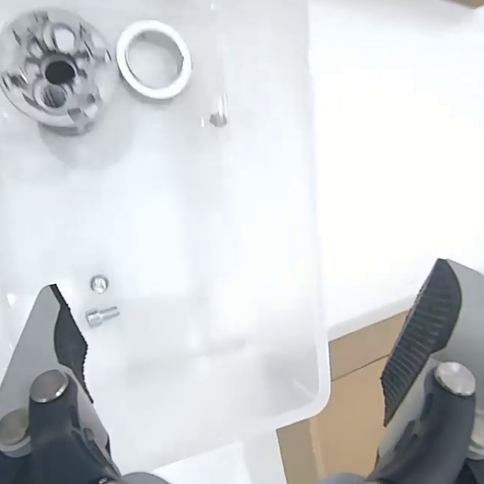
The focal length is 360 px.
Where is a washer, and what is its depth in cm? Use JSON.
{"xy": [141, 28], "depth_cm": 23.6}
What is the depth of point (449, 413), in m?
0.070
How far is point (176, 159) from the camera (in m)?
0.260
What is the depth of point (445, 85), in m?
0.362
